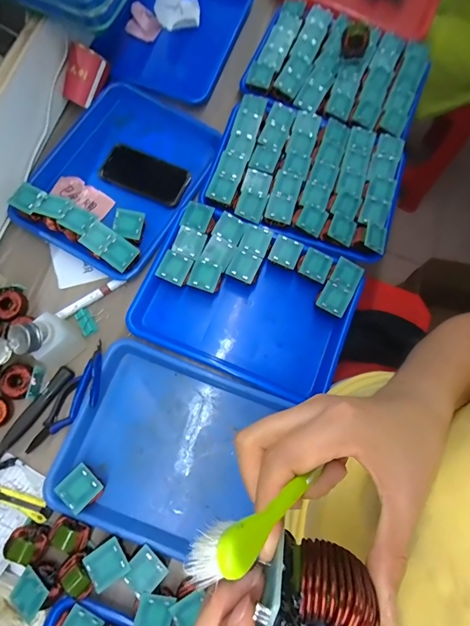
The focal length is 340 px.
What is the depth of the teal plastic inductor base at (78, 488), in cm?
45.2
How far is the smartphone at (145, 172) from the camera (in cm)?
61.5
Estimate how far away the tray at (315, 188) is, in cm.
61.3
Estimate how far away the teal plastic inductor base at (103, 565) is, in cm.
43.4
